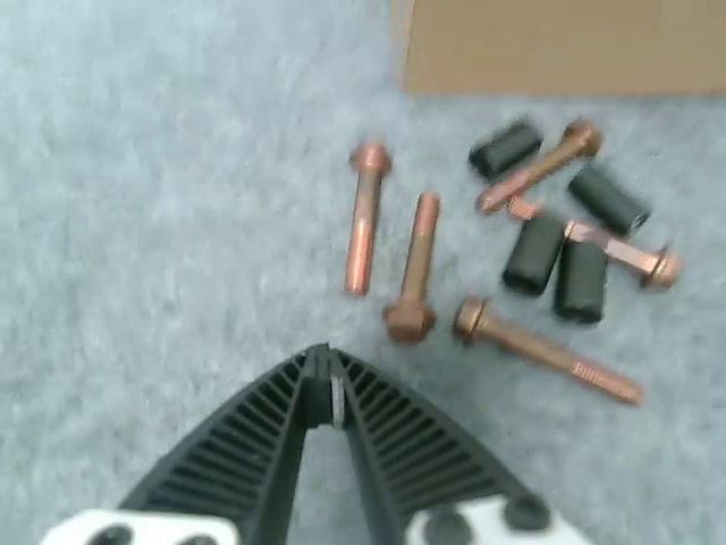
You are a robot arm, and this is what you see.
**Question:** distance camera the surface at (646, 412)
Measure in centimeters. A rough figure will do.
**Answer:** Roughly 20 centimetres.

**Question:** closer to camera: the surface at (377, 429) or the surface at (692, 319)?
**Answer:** The surface at (377, 429) sits closer.

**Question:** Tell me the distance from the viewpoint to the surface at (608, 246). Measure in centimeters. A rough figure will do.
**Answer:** Roughly 22 centimetres.

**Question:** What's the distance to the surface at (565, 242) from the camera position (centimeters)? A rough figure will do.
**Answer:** 22 centimetres, roughly.

